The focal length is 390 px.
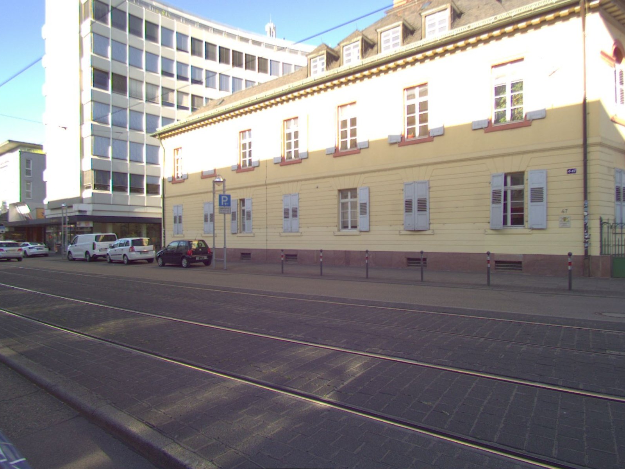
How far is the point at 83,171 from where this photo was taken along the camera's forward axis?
3729 cm

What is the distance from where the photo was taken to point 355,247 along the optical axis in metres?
18.6

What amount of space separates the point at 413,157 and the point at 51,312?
14074mm

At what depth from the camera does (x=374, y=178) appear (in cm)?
1794

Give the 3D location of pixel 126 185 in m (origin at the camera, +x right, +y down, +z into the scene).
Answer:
(-18.99, -4.82, 39.00)

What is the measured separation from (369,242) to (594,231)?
8.22 m

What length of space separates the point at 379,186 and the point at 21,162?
51162mm

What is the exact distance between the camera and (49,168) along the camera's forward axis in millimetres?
41778

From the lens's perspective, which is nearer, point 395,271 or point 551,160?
point 551,160

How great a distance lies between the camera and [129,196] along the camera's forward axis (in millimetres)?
39089

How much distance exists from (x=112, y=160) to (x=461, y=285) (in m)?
36.7

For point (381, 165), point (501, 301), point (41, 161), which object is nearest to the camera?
point (501, 301)

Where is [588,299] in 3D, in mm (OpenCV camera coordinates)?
(6432, 1482, 9403)

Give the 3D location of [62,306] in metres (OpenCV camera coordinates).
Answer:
(-5.43, 1.51, 8.24)

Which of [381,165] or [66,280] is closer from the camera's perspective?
[66,280]

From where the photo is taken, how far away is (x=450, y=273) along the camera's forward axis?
49.5 ft

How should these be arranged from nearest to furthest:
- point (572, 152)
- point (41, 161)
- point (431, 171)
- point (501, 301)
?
point (501, 301)
point (572, 152)
point (431, 171)
point (41, 161)

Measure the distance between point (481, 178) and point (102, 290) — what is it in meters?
13.7

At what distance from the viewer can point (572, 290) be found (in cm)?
1058

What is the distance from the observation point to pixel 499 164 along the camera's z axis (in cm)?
1484

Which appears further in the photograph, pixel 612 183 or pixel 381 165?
pixel 381 165

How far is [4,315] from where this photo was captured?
284 inches

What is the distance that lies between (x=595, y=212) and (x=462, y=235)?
13.9 feet
